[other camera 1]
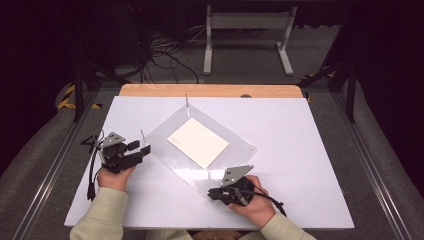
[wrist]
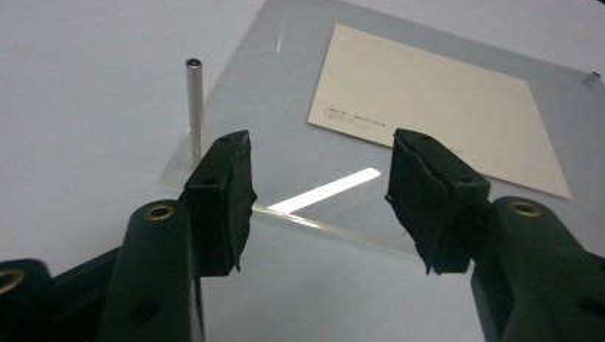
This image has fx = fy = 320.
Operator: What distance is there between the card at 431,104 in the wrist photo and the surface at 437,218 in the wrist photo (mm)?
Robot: 193 millimetres
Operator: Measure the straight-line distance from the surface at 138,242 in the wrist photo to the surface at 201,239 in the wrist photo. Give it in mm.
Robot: 18 millimetres
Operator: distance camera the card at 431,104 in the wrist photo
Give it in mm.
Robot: 250 millimetres
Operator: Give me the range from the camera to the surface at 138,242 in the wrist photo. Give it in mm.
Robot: 64 millimetres
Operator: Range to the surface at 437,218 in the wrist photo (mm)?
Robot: 81 millimetres
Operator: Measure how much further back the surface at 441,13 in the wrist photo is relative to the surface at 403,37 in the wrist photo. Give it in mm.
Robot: 51 millimetres
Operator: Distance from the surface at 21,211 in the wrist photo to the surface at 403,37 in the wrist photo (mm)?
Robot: 314 millimetres
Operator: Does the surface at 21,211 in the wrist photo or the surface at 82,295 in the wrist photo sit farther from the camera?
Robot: The surface at 21,211 in the wrist photo
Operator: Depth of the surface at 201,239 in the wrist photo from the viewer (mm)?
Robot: 80 millimetres
